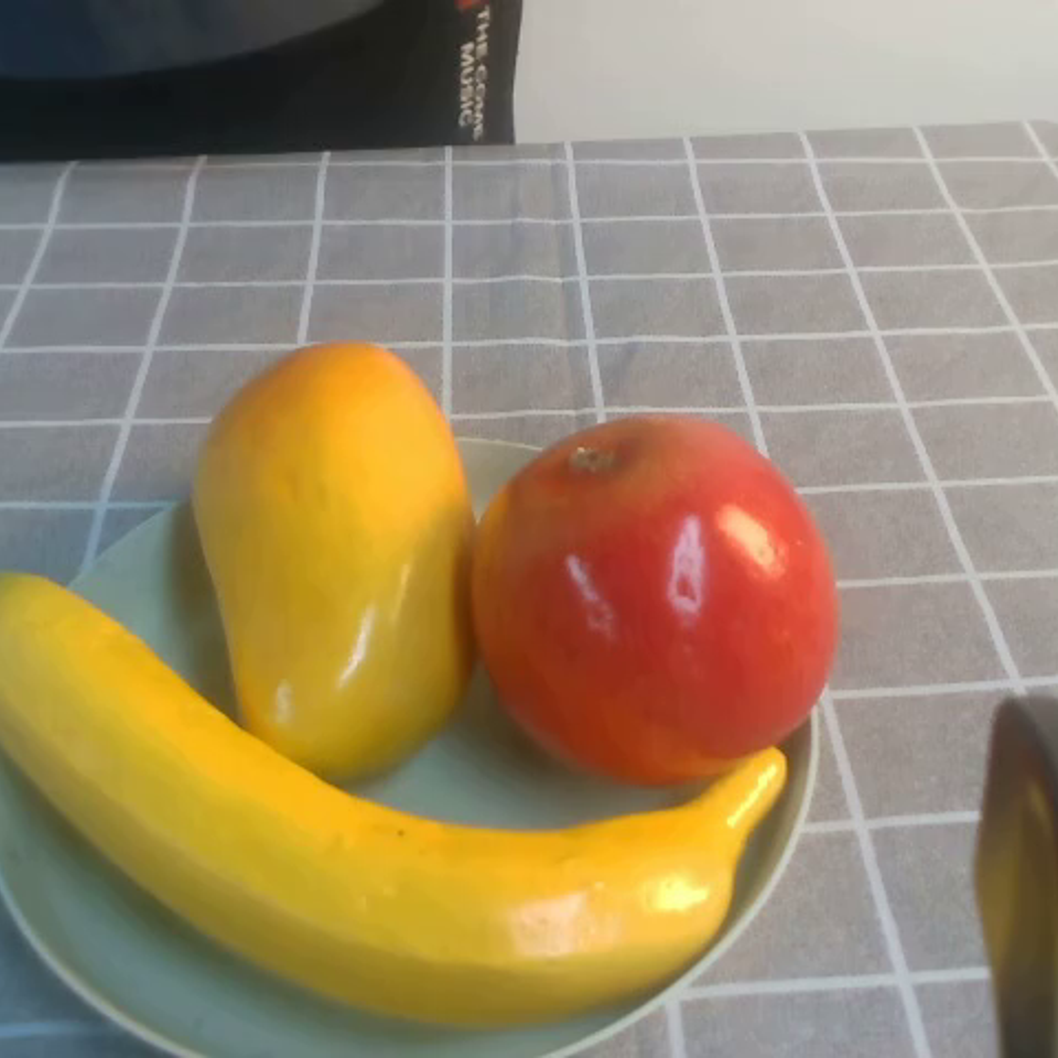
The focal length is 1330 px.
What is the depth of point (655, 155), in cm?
54.4
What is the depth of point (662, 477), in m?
0.271
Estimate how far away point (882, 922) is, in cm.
29.2
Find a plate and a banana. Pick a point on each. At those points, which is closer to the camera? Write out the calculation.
Plate: pixel (133, 959), depth ≈ 27.3 cm
Banana: pixel (406, 915), depth ≈ 24.6 cm
Compare the depths: 24.6 < 27.3
Closer to the camera: banana
